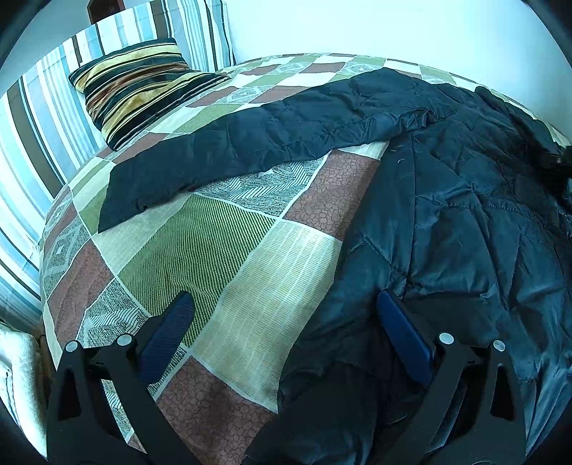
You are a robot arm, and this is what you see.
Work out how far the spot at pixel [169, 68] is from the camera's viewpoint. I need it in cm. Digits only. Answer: 47.6
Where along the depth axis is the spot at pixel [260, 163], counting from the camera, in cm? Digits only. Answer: 19.4
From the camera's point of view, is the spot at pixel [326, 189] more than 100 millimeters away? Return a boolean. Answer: True
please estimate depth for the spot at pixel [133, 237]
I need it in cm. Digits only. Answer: 16.9
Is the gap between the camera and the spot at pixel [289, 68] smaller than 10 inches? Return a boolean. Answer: False
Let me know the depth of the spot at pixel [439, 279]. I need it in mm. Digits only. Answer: 92
